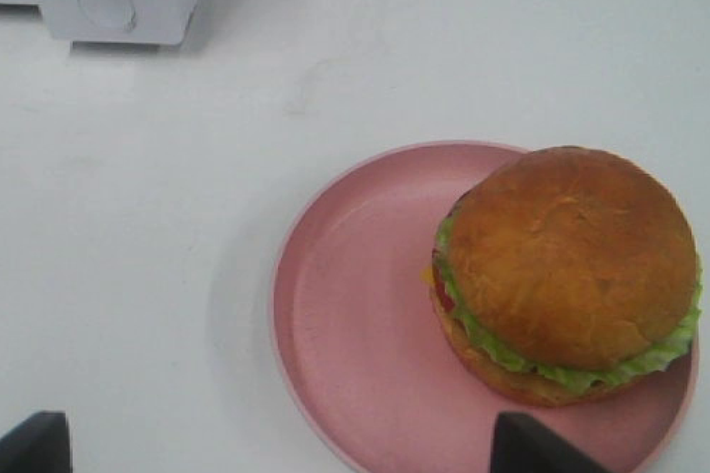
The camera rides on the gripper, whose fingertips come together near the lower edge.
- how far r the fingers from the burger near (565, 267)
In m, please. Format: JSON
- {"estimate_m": 0.207}
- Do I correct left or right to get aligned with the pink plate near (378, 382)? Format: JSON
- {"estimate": "right"}
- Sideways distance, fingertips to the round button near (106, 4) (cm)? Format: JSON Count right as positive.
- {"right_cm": -10.5}
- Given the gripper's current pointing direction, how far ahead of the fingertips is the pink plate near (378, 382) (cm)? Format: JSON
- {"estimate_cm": 22.0}
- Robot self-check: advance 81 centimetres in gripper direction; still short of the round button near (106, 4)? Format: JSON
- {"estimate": false}
